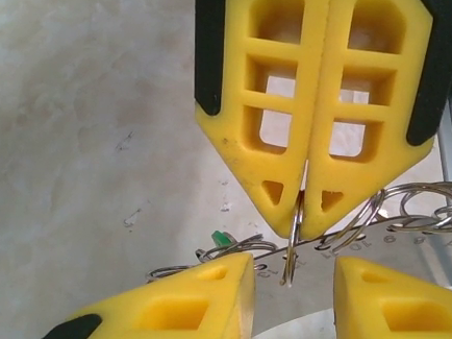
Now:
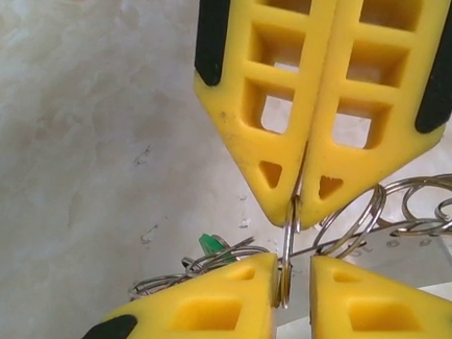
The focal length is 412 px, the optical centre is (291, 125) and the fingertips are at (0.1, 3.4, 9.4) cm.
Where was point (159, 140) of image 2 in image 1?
[142, 126]
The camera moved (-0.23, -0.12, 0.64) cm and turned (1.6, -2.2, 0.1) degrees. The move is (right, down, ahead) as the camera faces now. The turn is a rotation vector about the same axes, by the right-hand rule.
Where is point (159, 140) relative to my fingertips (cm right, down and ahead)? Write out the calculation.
Match in image 1: (142, 126)
Lens distortion: small
With the camera's turn undone = (142, 126) rotated by (-1.6, 2.2, -0.1) degrees = (160, 138)
Parallax in y = 138 - 140 = -2 px, too small to triangulate
Depth by eye ≈ 26.8 cm
Right of the camera = (x - centre x) × depth / focal length = (159 - 291) × 26.8 / 412 = -8.6 cm
Down from the camera = (y - centre y) × depth / focal length = (140 - 125) × 26.8 / 412 = 1.0 cm
Offset = (right, down, depth) - fingertips = (-8.6, 1.0, 26.8) - (0.1, 3.4, 9.4) = (-8.7, -2.4, 17.4) cm
Between the fingers? no
